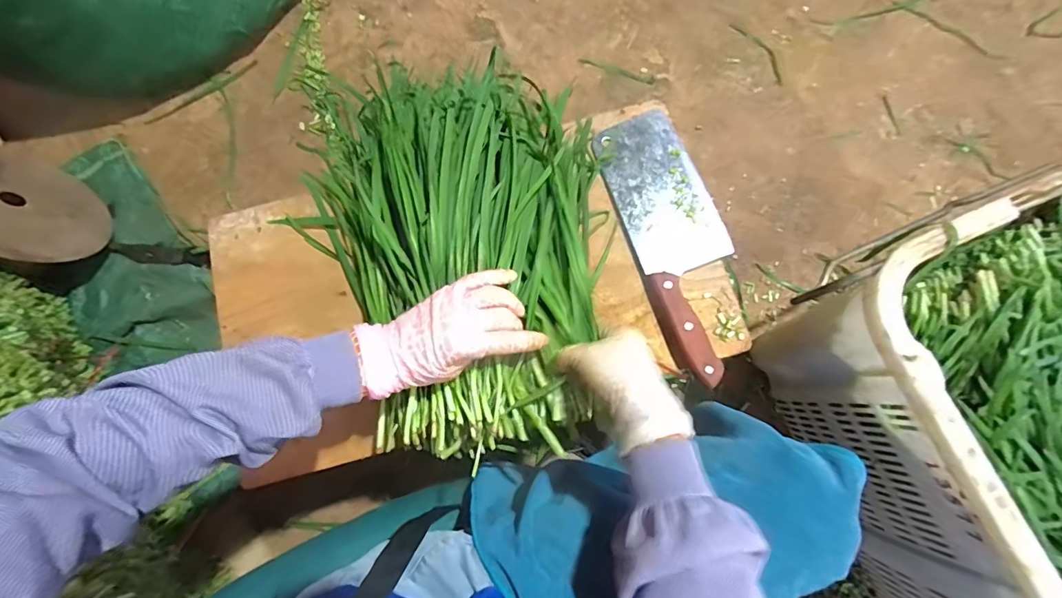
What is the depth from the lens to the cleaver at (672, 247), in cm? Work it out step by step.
Edges: (619, 121), (718, 385)
Actual size across the view ≈ 29.5 cm
Size in pixels = √((718 − 619)² + (385 − 121)²) = 282 px
Focal length ≈ 470 px
Depth = focal length × actual size ÷ size in pixels = 470 × 29.5 ÷ 282 = 49.2 cm
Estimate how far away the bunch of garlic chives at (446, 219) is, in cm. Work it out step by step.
Edges: (451, 69), (451, 457)
Actual size across the view ≈ 39.2 cm
Size in pixels = 457 − 69 = 388 px
Depth = focal length × actual size ÷ size in pixels = 470 × 39.2 ÷ 388 = 47.5 cm
